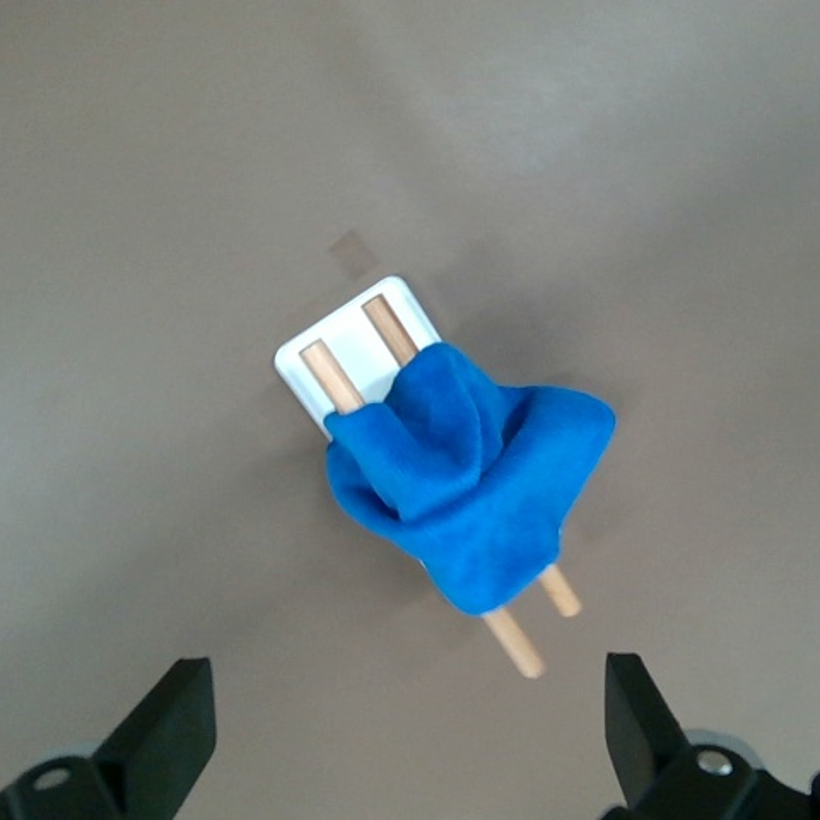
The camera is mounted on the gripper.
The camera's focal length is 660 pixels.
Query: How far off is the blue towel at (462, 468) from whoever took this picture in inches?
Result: 14.4
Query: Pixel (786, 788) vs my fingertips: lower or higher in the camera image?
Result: lower
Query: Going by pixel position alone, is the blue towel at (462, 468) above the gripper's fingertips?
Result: yes
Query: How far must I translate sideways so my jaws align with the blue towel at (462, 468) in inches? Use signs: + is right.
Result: 0.6
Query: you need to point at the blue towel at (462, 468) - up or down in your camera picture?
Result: up
